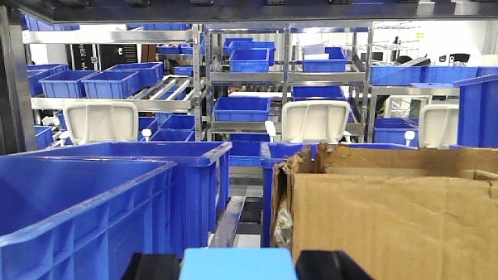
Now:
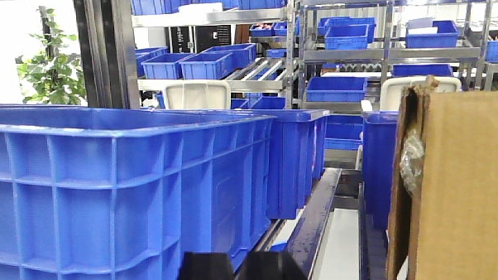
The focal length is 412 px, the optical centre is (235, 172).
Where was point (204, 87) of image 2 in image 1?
[110, 108]
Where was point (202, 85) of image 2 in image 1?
[107, 107]
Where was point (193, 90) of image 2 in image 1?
[98, 112]
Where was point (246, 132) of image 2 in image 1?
[145, 188]
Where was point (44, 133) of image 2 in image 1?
out of view
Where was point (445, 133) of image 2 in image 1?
[307, 208]
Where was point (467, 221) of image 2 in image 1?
out of view
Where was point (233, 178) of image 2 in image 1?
[133, 236]
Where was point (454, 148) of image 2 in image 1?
[315, 221]
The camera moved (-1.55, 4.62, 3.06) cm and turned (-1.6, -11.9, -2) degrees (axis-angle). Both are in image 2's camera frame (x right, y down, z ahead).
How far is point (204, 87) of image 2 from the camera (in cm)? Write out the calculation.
Same point in image 1: (110, 108)
Lens distortion: small
Corrected for the turn = (110, 108) rotated by (1.6, 11.9, 2) degrees = (201, 96)
Disparity in y = 96 - 87 = 9 px, too small to triangulate
Depth by eye: about 232.0 cm
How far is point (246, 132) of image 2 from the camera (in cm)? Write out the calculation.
Same point in image 1: (145, 188)
Lens distortion: small
Corrected for the turn = (145, 188) rotated by (1.6, 11.9, 2) degrees = (232, 175)
Disparity in y = 175 - 132 = 43 px
Pixels from centre = 175 - 172 = 3 px
Depth = (focal length * move down - pixels from centre * move ahead) / disparity = (412 * 4.62 - 3 * 3.06) / 43 = (1903.44 - 9.18) / 43 = 1894.26 / 43 = 44.1 cm
